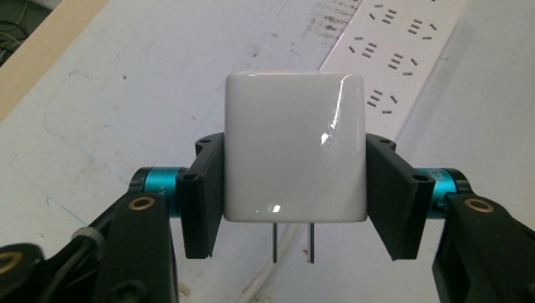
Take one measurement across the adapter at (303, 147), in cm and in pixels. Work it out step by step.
Physical size ≈ 4.8 cm
Endpoints: (225, 147), (365, 147)
Size in the image = 365 − 225 = 140 px
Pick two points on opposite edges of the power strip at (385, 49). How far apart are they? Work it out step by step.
Physical size ≈ 8.5 cm
Endpoints: (345, 28), (429, 72)
Size in the image = √((429 − 345)² + (72 − 28)²) = 95 px
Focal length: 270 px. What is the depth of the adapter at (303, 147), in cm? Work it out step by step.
Depth = focal length × physical size / size in the image = 270 × 4.8 / 140 = 9.3 cm
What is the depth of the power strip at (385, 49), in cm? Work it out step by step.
Depth = focal length × physical size / size in the image = 270 × 8.5 / 95 = 24.2 cm
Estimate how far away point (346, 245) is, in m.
0.23
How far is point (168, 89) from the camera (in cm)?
29.4
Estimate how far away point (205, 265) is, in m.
0.24
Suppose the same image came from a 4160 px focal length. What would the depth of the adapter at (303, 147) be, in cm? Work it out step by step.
Depth = focal length × physical size / size in the image = 4160 × 4.8 / 140 = 142.6 cm
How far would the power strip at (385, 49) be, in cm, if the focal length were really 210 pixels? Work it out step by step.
Depth = focal length × physical size / size in the image = 210 × 8.5 / 95 = 18.8 cm
